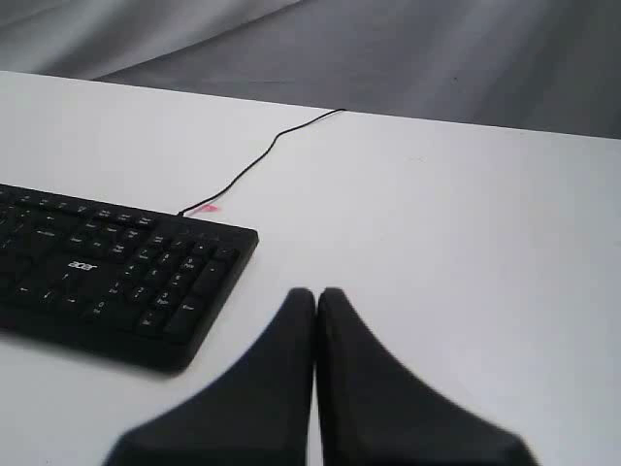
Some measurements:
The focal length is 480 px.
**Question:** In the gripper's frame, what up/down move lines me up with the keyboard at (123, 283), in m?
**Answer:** 0.088 m down

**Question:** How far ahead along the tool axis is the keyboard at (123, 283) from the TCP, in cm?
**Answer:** 19.4 cm

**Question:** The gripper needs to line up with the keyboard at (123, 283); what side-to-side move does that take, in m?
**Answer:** 0.128 m left

